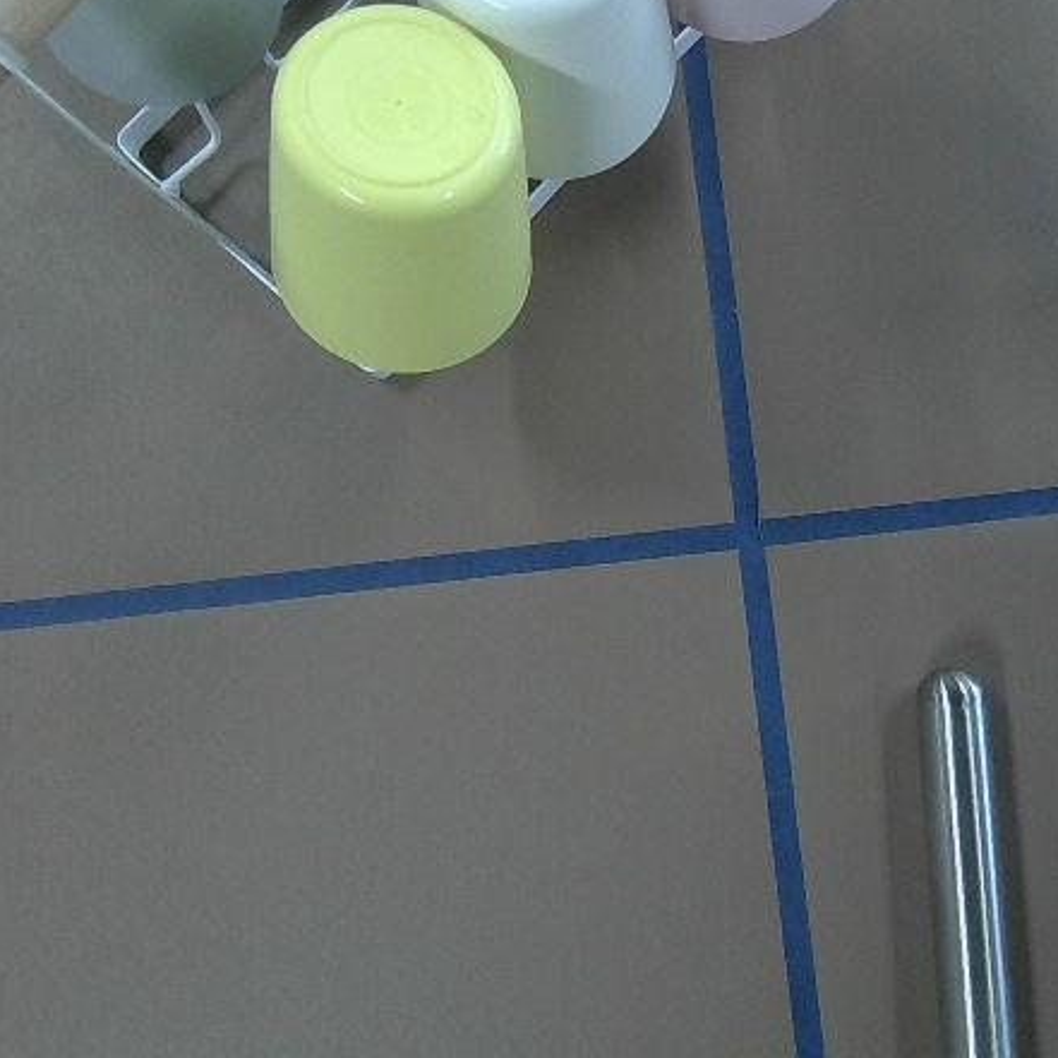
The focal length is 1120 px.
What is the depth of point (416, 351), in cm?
31.1
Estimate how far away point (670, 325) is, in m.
0.415
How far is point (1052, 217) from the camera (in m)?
0.419
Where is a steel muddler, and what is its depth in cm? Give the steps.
Pixel: (965, 869)
Endpoints: (936, 866), (1003, 862)
Size in pixels = sqrt((1003 - 936)**2 + (866 - 862)**2) = 67 px
True size ~ 2.3 cm
Depth = focal length * true size / size in pixels = 1120 * 2.3 / 67 = 38.4 cm
